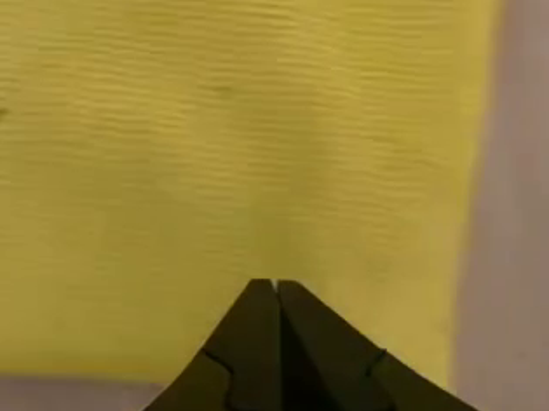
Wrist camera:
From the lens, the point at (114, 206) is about 4.8 in away.
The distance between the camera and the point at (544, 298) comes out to 5.5 in.
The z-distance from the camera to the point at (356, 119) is 5.1 in.
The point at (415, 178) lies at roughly 5.2 in from the camera.
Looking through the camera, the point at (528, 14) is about 5.4 in away.
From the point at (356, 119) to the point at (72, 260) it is 2.8 in.
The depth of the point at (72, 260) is 4.7 in.
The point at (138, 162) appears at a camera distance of 4.8 in.
